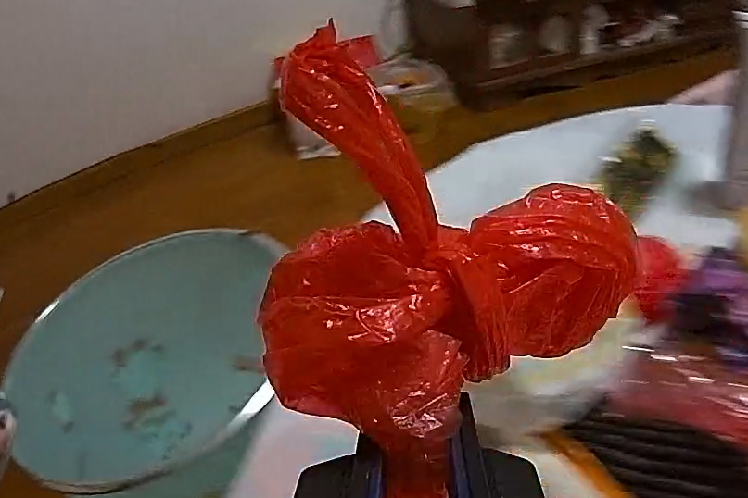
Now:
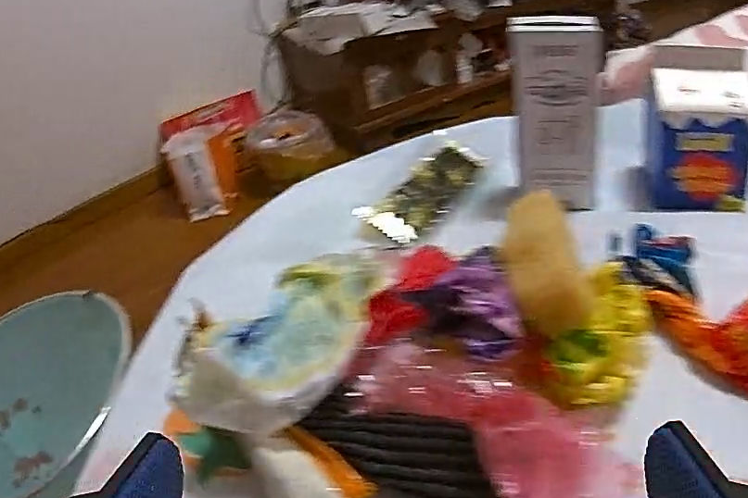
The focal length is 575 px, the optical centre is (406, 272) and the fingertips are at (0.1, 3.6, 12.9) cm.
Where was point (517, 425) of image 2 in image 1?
out of view
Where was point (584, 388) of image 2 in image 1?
out of view
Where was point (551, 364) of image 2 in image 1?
out of view
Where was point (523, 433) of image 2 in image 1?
out of view
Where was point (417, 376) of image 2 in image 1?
[688, 384]
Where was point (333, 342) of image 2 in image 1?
[601, 339]
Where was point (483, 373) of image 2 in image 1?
out of view
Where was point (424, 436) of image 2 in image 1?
[689, 448]
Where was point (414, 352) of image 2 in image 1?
[675, 356]
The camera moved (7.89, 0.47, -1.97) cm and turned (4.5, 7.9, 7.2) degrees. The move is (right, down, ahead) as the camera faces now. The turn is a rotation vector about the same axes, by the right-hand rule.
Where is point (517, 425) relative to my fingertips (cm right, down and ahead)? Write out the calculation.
Same point in image 1: out of view, so can't triangulate
Depth ≈ 17.2 cm
Right of the camera ≈ 3.5 cm
Down from the camera ≈ 4.8 cm
From the fingertips = (right, down, depth) − fingertips = (3.5, 4.8, 17.2) − (0.1, 3.6, 12.9) = (3.4, 1.2, 4.3) cm
Would closing now pinch that exact spot? no
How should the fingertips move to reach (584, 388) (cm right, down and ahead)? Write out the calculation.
Same point in image 1: out of view, so can't triangulate
Depth ≈ 24.5 cm
Right of the camera ≈ 8.0 cm
Down from the camera ≈ 5.2 cm
From the fingertips = (right, down, depth) − fingertips = (8.0, 5.2, 24.5) − (0.1, 3.6, 12.9) = (7.9, 1.6, 11.6) cm
Would closing now pinch that exact spot? no
